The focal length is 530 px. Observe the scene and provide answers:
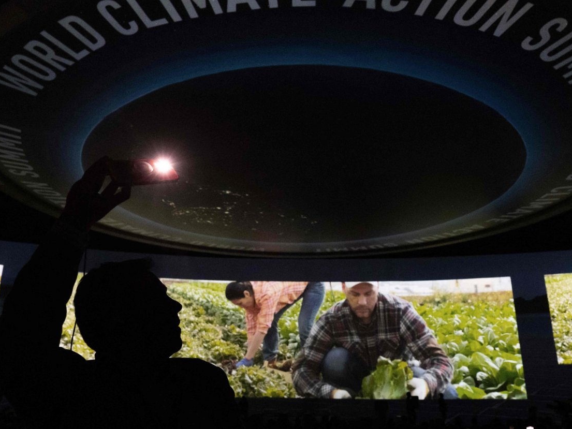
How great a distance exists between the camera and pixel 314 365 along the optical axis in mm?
18586

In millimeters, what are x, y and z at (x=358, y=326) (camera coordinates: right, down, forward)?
(2587, 3954, 18807)

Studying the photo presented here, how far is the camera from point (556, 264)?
18502 millimetres

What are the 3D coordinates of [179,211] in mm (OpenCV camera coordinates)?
(-2492, -63, 12574)

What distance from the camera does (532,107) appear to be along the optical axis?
796cm

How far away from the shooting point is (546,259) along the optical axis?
61.3 feet

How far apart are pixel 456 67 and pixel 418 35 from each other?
0.93 meters

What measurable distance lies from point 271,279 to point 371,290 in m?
3.64

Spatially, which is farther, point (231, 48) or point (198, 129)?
point (198, 129)

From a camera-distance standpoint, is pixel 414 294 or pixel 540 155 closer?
pixel 540 155

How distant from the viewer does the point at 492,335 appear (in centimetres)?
1829

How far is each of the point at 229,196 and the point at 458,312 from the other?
11027mm

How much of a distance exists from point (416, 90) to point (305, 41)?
1961 mm

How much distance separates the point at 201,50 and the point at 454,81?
11.8 feet

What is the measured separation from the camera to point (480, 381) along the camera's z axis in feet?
59.0

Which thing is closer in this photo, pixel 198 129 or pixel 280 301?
pixel 198 129

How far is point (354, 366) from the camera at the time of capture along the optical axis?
18.4 m

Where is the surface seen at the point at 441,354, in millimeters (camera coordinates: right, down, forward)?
(5347, 4826, 18219)

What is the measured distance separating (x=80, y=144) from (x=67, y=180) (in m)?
1.93

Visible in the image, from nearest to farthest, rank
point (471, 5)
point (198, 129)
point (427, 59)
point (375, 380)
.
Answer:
point (471, 5), point (427, 59), point (198, 129), point (375, 380)

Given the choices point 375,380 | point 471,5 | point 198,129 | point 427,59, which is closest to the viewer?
point 471,5

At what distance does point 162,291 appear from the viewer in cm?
142

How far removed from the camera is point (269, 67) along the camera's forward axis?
24.5ft
